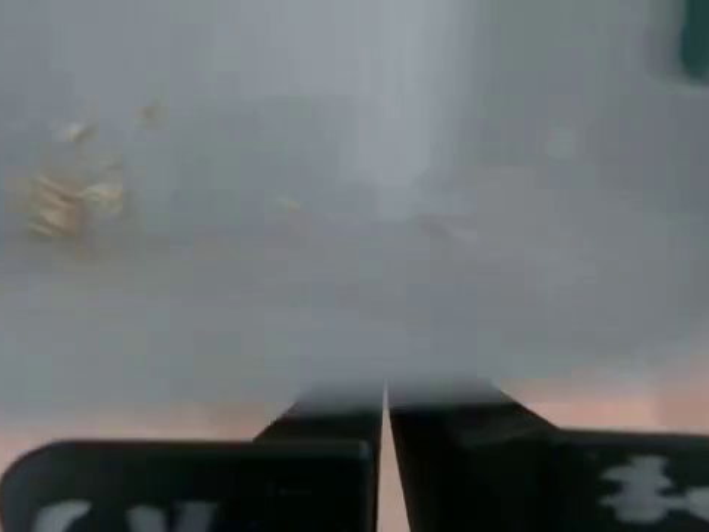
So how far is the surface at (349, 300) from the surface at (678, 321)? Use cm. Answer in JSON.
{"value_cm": 10.9}
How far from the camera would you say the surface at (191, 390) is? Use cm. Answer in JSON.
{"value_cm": 13.4}
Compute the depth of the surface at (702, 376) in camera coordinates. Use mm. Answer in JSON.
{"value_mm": 161}
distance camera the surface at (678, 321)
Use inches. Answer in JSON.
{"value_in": 6.3}
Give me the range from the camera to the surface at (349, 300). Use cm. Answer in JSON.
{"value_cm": 14.1}
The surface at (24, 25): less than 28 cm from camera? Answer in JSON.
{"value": true}
